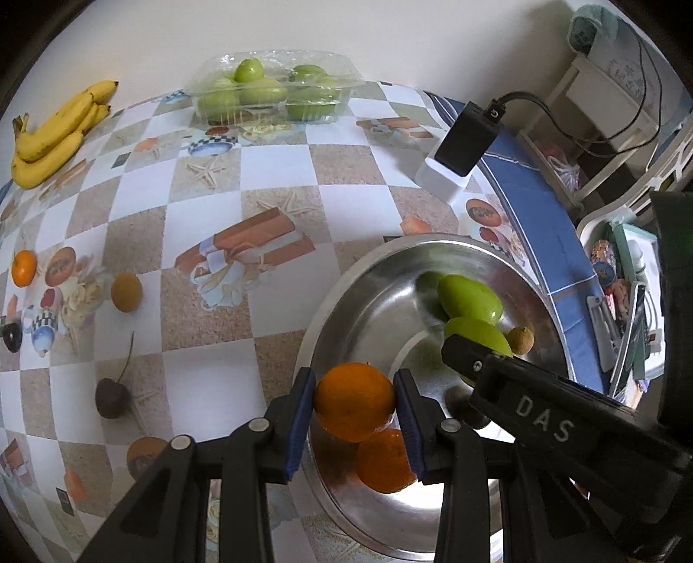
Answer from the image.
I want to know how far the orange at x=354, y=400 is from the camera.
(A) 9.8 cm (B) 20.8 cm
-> (A) 9.8 cm
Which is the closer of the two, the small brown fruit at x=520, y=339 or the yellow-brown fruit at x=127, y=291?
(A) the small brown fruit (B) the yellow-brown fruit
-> (B) the yellow-brown fruit
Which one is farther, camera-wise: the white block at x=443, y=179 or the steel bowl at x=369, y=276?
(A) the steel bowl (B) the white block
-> (B) the white block
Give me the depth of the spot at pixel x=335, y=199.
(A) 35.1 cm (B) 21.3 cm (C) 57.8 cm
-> (B) 21.3 cm
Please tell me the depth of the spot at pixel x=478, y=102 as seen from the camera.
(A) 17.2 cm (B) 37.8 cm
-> (B) 37.8 cm
